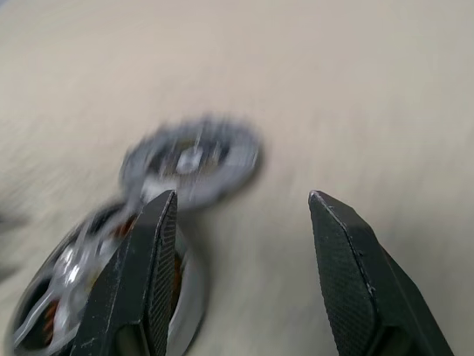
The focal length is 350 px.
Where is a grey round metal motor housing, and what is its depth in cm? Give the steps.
Location: (202, 158)
Edge pixels: (122, 180), (258, 150)
Span in the image = √((258 − 122)² + (180 − 150)²) = 139 px
Physical span ≈ 8.6 cm
Depth = focal length × physical span ÷ span in the image = 350 × 8.6 ÷ 139 = 21.7 cm
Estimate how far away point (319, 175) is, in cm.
18.7
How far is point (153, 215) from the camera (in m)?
0.087
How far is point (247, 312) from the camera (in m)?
0.153
